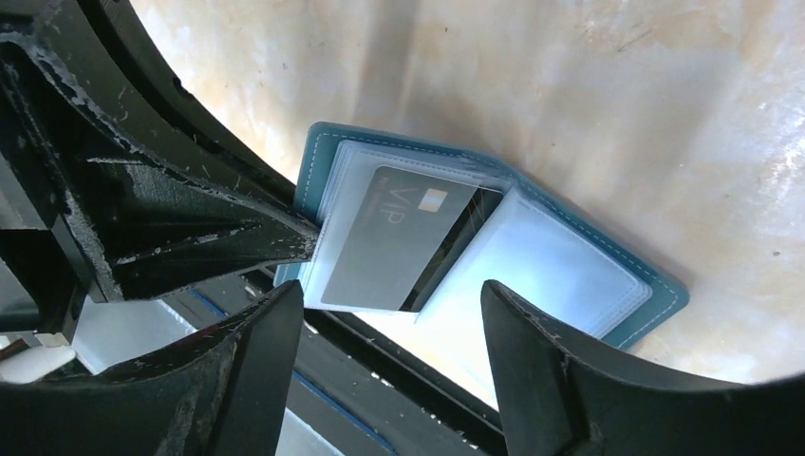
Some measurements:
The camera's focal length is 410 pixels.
Query: What is the forward (approach-axis) distance from the jaw tips to the dark VIP card seen at (423, 213), in centimetres? Reply in plain English.
Result: For the fingertips to be even with the dark VIP card seen at (423, 213), the arm must advance 3.2 cm.
Query: Which direction, left or right, aligns the end effector with the dark VIP card seen at (423, 213)? Reply in plain English.
Result: To center on the dark VIP card seen at (423, 213), the arm must translate right.
